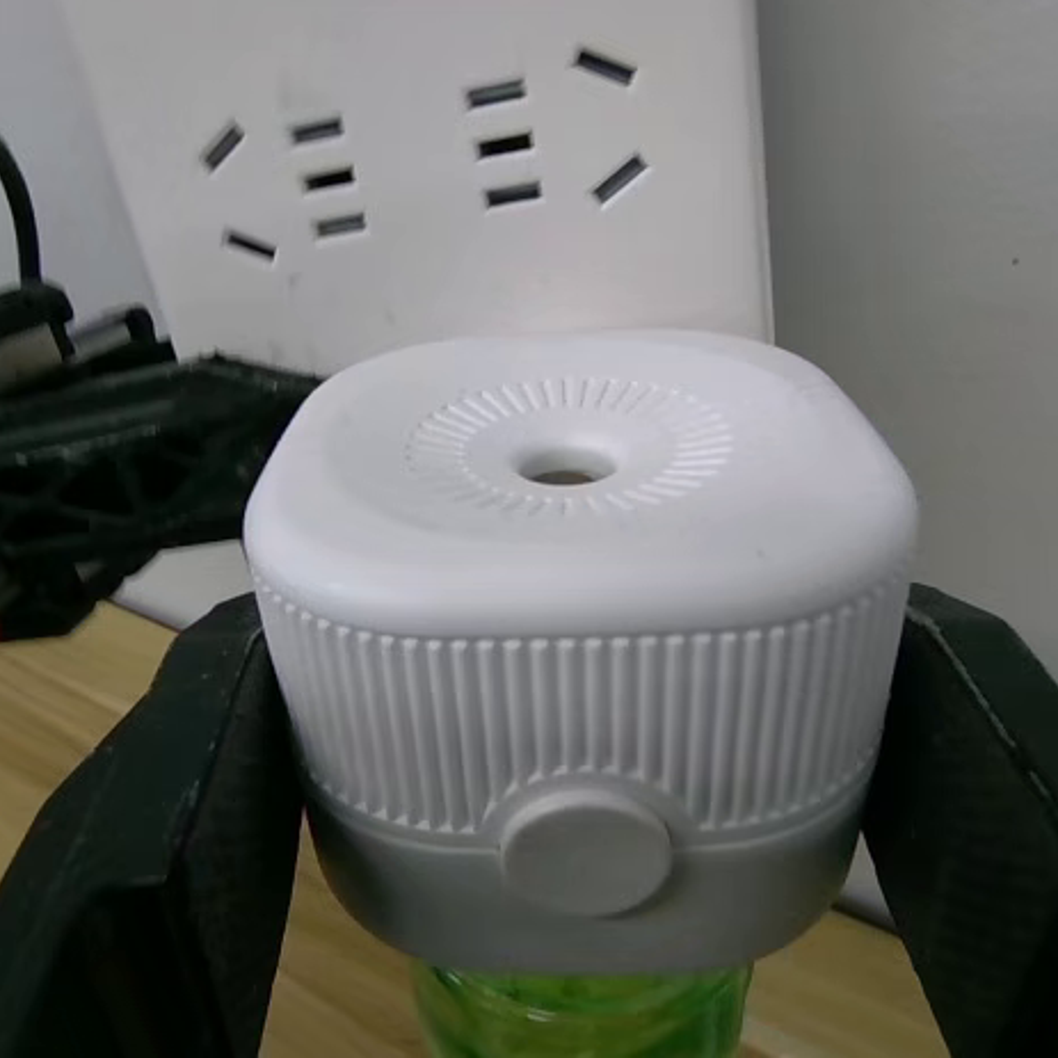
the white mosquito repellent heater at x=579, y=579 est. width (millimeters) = 49
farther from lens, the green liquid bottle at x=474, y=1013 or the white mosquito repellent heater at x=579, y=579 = green liquid bottle
